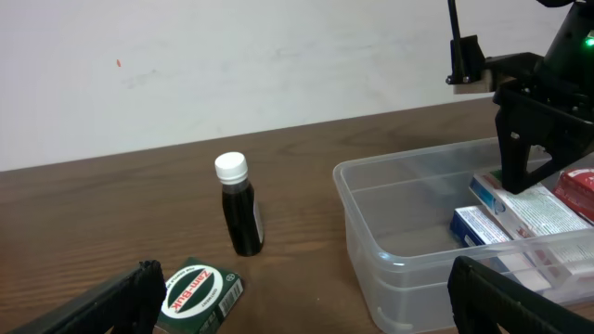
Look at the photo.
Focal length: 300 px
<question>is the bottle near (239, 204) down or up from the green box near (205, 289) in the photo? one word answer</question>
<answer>up</answer>
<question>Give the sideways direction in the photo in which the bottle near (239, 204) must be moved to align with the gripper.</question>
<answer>right</answer>
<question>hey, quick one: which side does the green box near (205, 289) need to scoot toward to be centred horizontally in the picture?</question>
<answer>right</answer>
